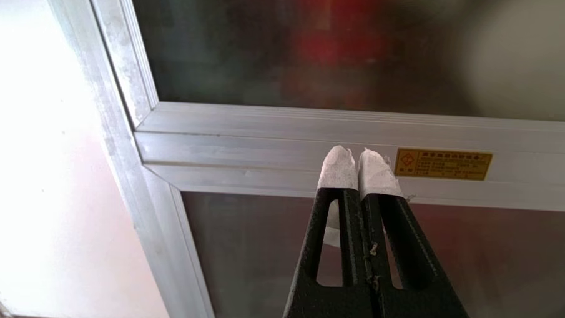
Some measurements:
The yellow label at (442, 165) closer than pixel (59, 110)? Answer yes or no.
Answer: yes
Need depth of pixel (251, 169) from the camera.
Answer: around 16.9 in
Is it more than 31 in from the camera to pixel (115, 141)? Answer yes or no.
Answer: no
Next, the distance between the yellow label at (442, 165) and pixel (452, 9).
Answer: around 5.8 in
